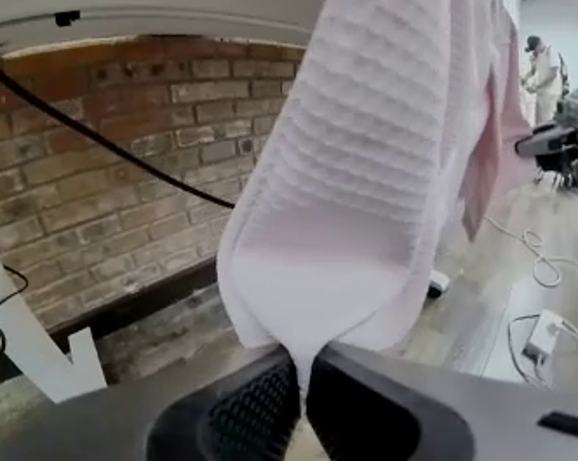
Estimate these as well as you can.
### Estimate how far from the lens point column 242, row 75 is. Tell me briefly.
That's 0.685 m.

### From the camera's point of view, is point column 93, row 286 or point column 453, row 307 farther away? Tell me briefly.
Point column 453, row 307 is the more distant one.

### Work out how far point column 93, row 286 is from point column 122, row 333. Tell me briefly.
Straight line: 0.171 m.

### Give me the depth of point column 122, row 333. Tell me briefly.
It's roughly 0.692 m from the lens.

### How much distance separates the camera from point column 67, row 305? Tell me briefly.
I'd say 0.592 m.

